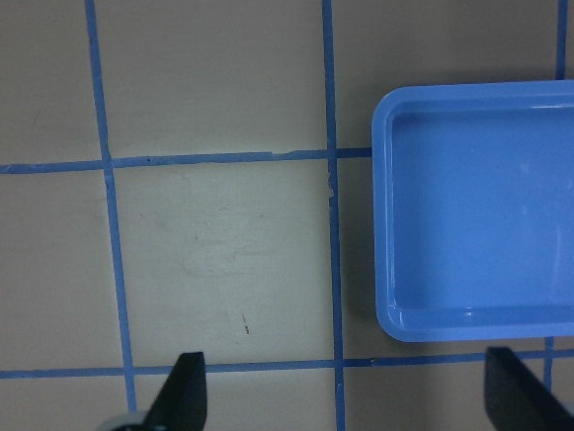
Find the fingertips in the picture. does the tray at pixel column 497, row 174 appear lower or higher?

higher

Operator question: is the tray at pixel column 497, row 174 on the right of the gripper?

yep

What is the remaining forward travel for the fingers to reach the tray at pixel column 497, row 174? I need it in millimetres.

336 millimetres

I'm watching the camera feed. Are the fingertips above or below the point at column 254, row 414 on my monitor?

above

